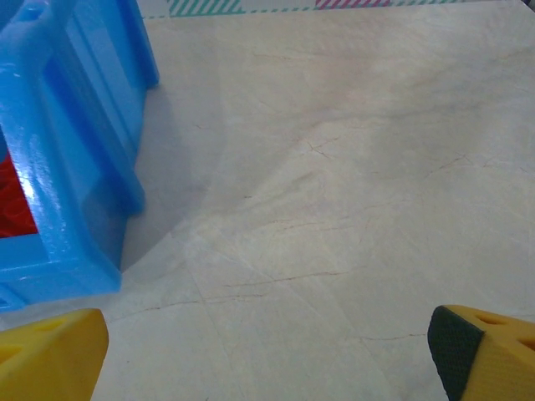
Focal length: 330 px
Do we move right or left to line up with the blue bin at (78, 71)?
Left
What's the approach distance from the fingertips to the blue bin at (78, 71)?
7.8 centimeters
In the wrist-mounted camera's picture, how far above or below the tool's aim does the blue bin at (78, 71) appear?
6.1 centimeters up
